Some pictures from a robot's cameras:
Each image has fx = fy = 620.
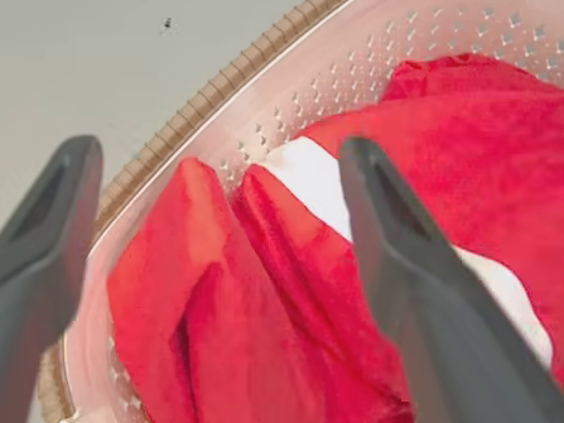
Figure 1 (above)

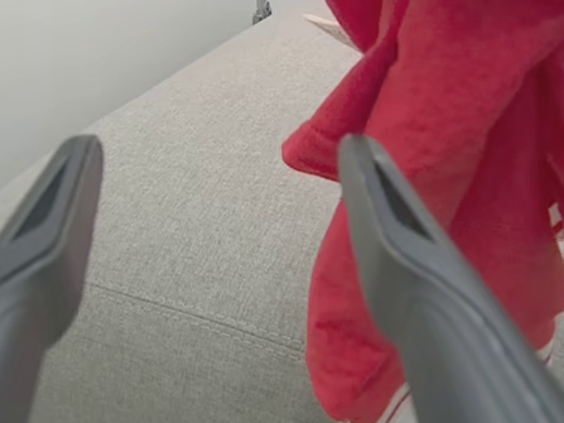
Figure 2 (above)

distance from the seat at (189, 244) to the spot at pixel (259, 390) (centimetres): 10.0
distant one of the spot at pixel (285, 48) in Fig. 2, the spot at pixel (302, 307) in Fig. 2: spot at pixel (285, 48) in Fig. 2
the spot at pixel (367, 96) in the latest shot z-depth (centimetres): 18.9
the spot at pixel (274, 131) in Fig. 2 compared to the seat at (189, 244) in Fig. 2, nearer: seat at (189, 244) in Fig. 2
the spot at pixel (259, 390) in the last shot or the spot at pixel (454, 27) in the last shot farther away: spot at pixel (259, 390) in the last shot
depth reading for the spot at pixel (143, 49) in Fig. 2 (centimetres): 106.0
